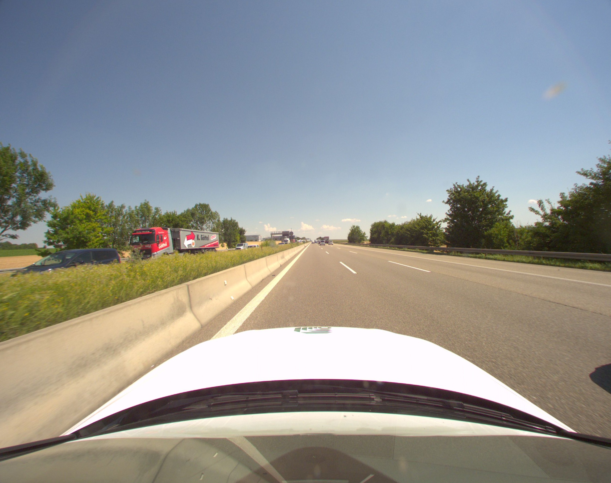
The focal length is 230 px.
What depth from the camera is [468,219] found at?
2416 centimetres

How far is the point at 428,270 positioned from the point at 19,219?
31044 mm

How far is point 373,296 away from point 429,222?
1315 inches

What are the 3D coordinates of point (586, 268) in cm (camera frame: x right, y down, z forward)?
(1383, 137, 1144)

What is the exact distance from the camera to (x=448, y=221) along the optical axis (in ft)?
91.5

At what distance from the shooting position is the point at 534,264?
14.0m

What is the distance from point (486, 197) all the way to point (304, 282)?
908 inches

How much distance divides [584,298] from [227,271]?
9.07 meters

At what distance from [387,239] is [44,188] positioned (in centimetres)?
5012

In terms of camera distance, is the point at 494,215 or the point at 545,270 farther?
the point at 494,215

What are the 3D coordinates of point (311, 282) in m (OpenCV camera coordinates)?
(0.06, 1.57, 8.66)

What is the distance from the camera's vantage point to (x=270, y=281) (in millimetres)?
8888

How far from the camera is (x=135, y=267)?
4.80 metres

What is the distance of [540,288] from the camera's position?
704 centimetres

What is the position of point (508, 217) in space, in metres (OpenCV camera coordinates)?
(19.78, -2.19, 22.79)

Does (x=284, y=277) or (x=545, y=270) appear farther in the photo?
(x=545, y=270)

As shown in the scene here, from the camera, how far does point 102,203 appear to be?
2654cm

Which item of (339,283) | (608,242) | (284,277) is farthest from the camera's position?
(608,242)

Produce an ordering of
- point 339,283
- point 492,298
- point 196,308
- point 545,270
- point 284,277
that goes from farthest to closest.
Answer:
1. point 545,270
2. point 284,277
3. point 339,283
4. point 492,298
5. point 196,308

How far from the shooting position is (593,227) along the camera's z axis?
42.3ft

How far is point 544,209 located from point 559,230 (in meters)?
2.15

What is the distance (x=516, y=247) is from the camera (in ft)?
59.7

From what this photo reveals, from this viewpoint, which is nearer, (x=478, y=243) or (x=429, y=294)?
(x=429, y=294)
